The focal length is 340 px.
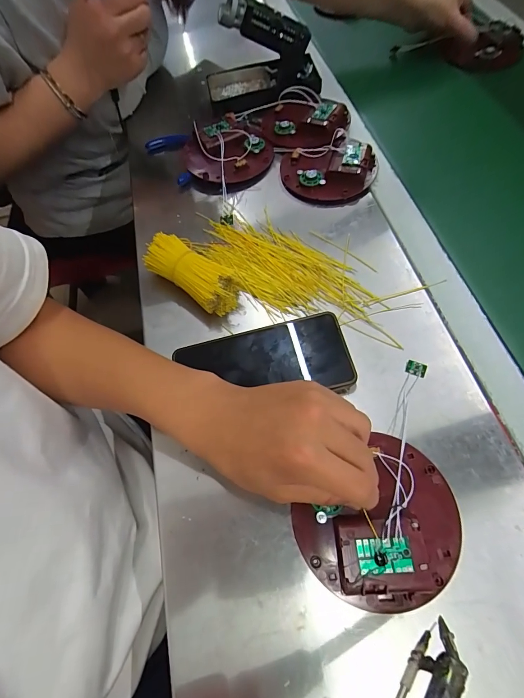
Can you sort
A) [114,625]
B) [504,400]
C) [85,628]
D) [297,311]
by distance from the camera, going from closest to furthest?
1. [85,628]
2. [114,625]
3. [504,400]
4. [297,311]

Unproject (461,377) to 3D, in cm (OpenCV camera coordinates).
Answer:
(17.8, 2.5, 30.6)

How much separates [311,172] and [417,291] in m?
0.198

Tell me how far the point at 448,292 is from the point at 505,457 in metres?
0.162

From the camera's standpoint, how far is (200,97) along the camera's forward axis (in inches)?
22.37

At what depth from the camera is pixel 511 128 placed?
626mm

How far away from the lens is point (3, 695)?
189mm

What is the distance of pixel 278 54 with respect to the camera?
0.491m

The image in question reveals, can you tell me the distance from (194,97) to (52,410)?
56.1 cm

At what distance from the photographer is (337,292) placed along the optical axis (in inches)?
14.12

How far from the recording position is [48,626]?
21.2cm

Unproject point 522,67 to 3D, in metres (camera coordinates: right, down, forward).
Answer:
(0.397, -0.428, 0.523)

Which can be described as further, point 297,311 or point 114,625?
point 297,311

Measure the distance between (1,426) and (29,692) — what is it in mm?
157

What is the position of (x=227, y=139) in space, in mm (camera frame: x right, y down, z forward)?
(-46, -280, 460)

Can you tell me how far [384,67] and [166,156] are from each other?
0.397m

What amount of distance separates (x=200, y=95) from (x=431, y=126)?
42.6 centimetres

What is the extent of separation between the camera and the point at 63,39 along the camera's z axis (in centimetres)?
43.5

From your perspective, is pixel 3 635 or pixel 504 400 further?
pixel 504 400

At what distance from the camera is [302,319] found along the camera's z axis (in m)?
0.334

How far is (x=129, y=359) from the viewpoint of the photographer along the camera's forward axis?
0.955 feet

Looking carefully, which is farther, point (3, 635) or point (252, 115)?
point (252, 115)

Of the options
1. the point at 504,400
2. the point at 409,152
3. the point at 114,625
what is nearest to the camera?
the point at 114,625
